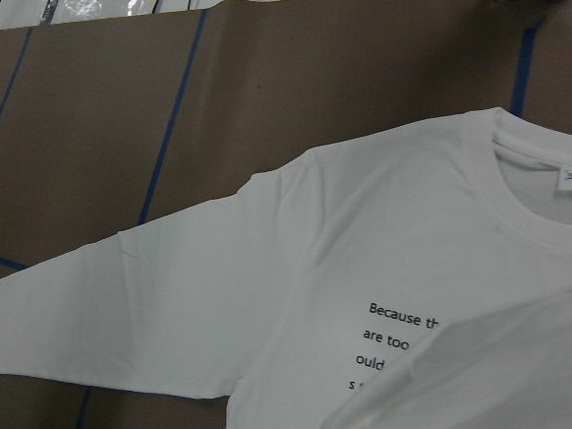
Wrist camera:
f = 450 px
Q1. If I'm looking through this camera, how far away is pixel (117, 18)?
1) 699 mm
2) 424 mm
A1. 1)

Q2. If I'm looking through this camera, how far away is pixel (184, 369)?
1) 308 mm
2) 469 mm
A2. 2)

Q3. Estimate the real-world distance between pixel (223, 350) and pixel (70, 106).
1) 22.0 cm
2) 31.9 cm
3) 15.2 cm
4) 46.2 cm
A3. 4)

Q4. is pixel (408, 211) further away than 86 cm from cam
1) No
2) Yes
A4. 1)

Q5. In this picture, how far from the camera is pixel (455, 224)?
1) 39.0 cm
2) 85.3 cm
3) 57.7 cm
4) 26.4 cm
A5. 1)

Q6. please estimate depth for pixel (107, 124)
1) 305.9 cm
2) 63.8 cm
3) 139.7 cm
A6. 2)

